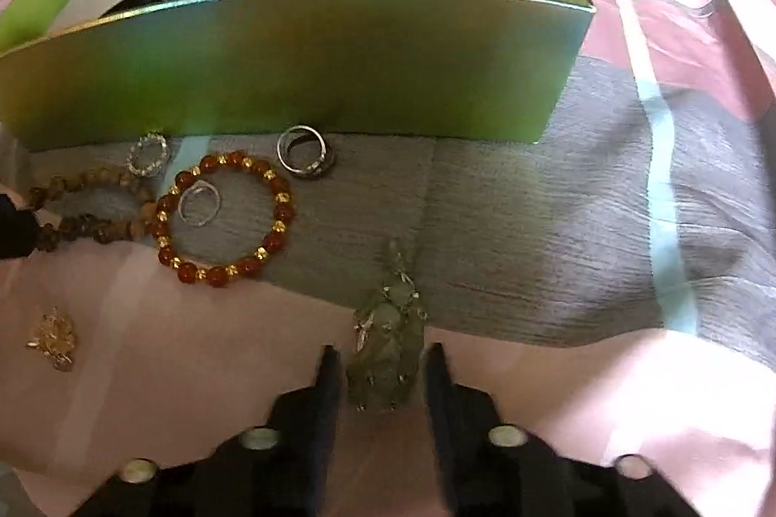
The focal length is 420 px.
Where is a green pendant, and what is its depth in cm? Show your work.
Pixel: (388, 346)
Opposite edges: (355, 322), (424, 331)
Span in pixels = sqrt((424 - 355)^2 + (331 - 322)^2) = 70 px
Physical span ≈ 2.3 cm
Depth = focal length * physical span / span in pixels = 420 * 2.3 / 70 = 13.8 cm
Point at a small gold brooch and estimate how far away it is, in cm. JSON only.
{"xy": [51, 340], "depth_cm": 12.9}
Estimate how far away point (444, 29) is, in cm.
11.7
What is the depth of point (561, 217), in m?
0.15
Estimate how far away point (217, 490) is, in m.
0.06
